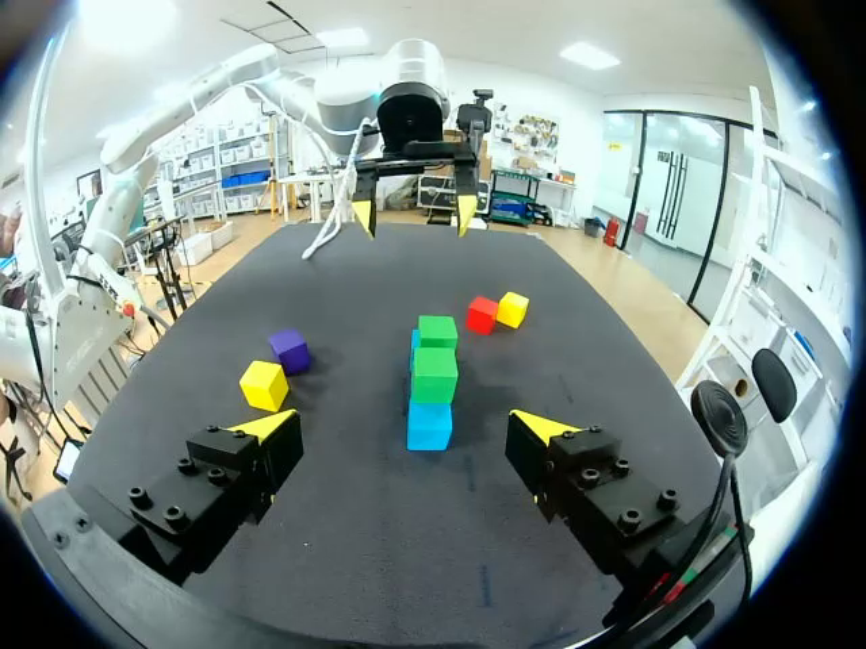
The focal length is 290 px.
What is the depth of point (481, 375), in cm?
27.1
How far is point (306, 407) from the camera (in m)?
0.224
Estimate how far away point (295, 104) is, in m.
0.421
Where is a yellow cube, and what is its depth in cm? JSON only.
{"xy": [263, 381], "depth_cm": 20.3}
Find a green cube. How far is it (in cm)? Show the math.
Position in the image: (435, 368)
Opposite edges: (435, 348), (435, 402)
Apparent size = 402 - 348 = 54 px
True size ≈ 3.9 cm
Distance = focal length * true size / apparent size = 290 * 3.9 / 54 = 20.9 cm
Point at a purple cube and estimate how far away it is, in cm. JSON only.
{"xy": [287, 344], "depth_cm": 24.7}
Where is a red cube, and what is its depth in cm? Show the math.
Position in the image: (482, 310)
Opposite edges: (478, 333), (485, 297)
Apparent size = sqrt((485 - 478)^2 + (333 - 297)^2) = 37 px
True size ≈ 4.3 cm
Distance = focal length * true size / apparent size = 290 * 4.3 / 37 = 33.7 cm
